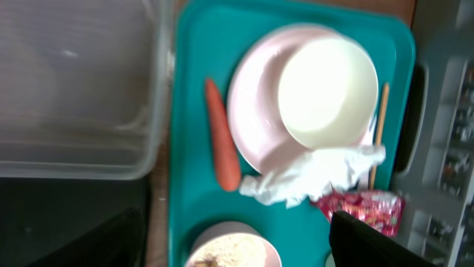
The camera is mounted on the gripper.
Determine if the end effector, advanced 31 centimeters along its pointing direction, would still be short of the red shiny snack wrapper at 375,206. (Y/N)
N
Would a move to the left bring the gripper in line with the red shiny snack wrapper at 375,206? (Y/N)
N
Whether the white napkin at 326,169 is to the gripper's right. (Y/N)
Y
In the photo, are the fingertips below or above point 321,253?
above
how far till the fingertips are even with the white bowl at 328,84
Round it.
23 centimeters
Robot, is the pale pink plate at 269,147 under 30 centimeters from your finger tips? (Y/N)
Y
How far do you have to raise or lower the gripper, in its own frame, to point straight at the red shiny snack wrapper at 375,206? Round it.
down: 16 centimeters
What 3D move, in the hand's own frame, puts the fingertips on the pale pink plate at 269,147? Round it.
right: 4 centimeters, then down: 8 centimeters, then forward: 19 centimeters
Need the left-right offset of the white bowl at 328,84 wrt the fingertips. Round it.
right: 11 centimeters
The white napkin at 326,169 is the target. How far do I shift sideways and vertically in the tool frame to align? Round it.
right: 10 centimeters, then down: 8 centimeters
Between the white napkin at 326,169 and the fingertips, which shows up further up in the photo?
the white napkin at 326,169
